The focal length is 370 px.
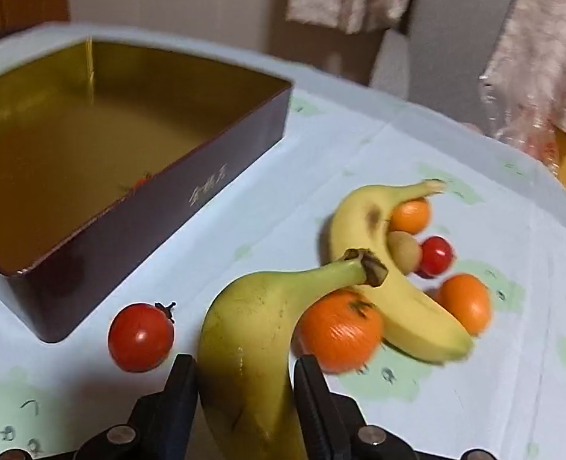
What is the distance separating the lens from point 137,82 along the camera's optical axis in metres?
0.38

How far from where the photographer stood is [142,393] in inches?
5.63

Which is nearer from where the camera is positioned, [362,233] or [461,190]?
[362,233]

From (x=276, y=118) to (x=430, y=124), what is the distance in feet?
0.74

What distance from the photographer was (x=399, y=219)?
0.23 metres

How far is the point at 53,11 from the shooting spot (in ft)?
4.09

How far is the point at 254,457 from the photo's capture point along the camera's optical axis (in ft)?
0.29

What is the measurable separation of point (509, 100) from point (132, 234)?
740 mm

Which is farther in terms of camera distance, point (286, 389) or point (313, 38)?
point (313, 38)

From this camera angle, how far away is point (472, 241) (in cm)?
26.5

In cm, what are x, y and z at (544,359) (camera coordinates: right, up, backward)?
(18.0, -8.0, -19.2)

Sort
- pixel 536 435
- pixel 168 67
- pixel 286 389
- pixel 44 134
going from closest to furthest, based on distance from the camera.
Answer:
pixel 286 389
pixel 536 435
pixel 44 134
pixel 168 67

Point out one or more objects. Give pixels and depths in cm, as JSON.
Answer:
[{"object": "orange fruit", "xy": [340, 337], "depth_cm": 15.2}, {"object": "greenish banana", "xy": [247, 364], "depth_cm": 10.2}]

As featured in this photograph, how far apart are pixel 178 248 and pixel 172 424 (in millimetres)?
143

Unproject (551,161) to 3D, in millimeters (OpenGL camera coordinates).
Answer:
(521, 145, -568)

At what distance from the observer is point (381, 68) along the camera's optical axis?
0.59 meters

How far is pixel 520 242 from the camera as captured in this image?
0.913 ft

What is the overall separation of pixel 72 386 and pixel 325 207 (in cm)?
19.7
